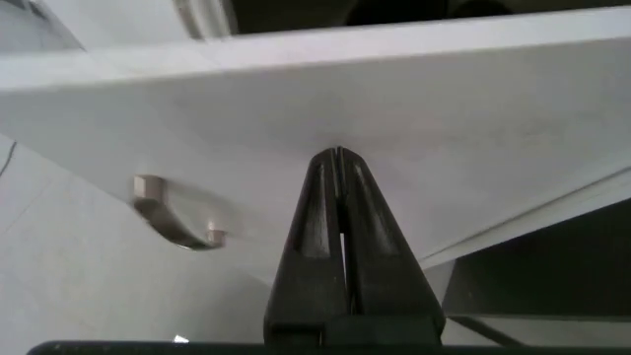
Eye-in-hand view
Depth reading at the open door at (445, 99)? Roughly is fine. Don't use digits.
Fourteen centimetres
Which one is closer up, the surface at (466, 318) or the surface at (562, 302)?
The surface at (562, 302)
Give the depth of the surface at (442, 144) relative to the camera. Roughly is fine. Don't use digits.
Seventeen centimetres
Depth of the surface at (489, 123) from the viewer? Roughly is fine. Don't use digits.
Sixteen centimetres
What's the depth of the surface at (517, 127) in this frame? Roughly is fine. Don't use digits.
Sixteen centimetres
Which one is less deep in the scene, the surface at (477, 263) or the surface at (470, 121)?
The surface at (470, 121)
